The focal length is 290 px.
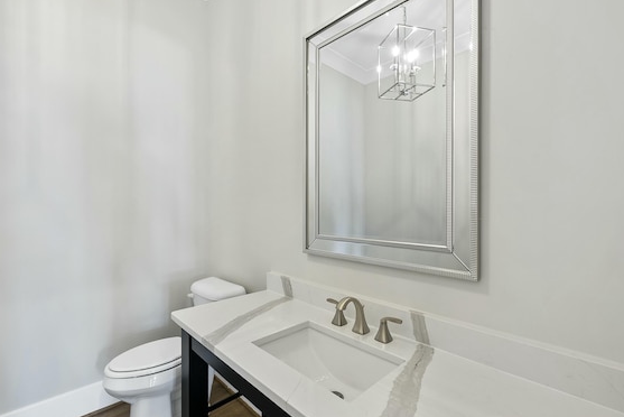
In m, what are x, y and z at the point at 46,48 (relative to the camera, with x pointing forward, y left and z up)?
(1.57, 1.45, 0.87)

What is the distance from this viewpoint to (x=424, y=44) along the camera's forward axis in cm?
101

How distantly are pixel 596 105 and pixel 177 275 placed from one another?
2223 millimetres

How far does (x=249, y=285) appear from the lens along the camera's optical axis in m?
1.76

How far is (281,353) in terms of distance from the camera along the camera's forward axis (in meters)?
1.06

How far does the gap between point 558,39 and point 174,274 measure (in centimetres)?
222

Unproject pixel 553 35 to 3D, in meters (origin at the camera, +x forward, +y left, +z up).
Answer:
(0.76, -0.61, 0.44)

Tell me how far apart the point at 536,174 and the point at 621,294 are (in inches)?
12.7

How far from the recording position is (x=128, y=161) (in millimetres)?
1841

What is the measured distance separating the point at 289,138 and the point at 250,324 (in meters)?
0.91

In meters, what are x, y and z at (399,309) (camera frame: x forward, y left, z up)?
(1.02, -0.30, -0.35)

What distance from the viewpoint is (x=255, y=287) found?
170 cm

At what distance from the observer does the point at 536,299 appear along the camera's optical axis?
0.78 m

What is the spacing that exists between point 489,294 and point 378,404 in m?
0.45

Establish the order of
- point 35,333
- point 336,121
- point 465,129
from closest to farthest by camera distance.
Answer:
point 465,129 → point 336,121 → point 35,333

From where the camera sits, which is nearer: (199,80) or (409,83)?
(409,83)

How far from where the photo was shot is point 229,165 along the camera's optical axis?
1.95m

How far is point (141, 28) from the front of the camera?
1895 mm

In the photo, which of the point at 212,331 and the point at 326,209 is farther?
the point at 326,209

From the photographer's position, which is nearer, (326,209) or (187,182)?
(326,209)

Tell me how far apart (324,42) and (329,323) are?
121cm

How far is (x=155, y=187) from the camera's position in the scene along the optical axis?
195 cm

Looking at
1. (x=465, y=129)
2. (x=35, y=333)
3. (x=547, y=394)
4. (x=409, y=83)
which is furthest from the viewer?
(x=35, y=333)
